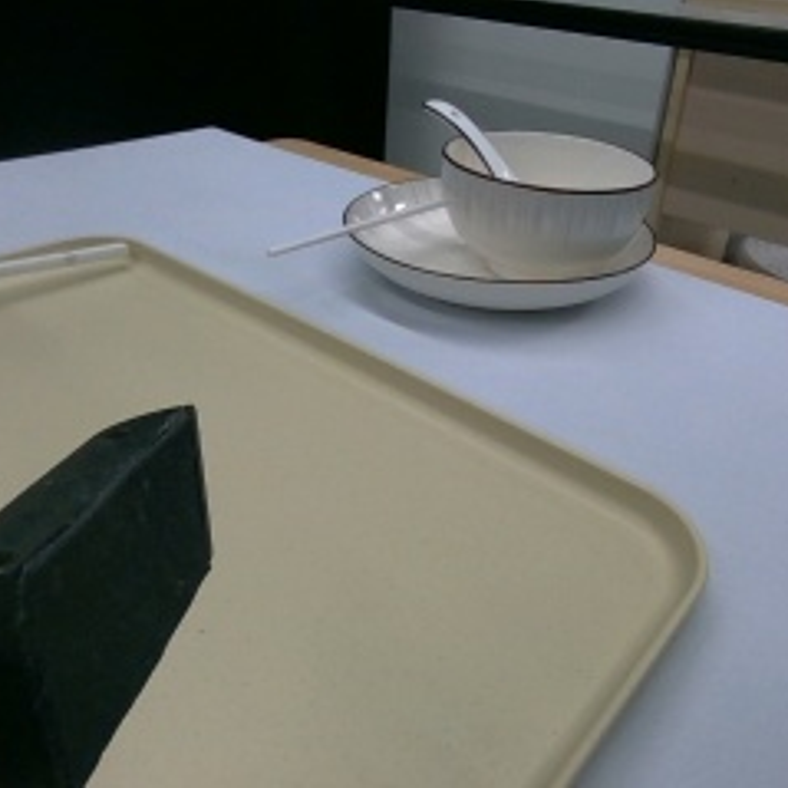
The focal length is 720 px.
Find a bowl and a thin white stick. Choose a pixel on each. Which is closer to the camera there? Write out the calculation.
Bowl: pixel (548, 222), depth ≈ 34.8 cm
Thin white stick: pixel (380, 219), depth ≈ 42.9 cm
Compare the depths: 34.8 < 42.9
Answer: bowl
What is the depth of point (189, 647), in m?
0.193
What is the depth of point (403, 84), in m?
1.830
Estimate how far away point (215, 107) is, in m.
1.403
